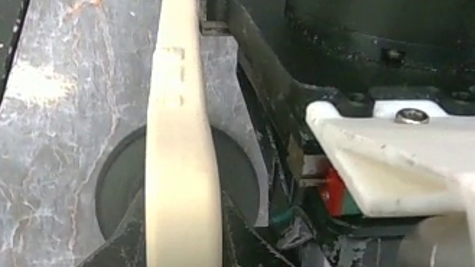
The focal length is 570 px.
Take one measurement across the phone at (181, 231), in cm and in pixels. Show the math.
Physical span ≈ 1.2 cm
Edge pixels: (145, 231), (221, 231)
Apparent span = 221 − 145 = 76 px
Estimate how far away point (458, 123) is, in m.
0.09
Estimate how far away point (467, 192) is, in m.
0.06
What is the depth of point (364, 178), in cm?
8.0
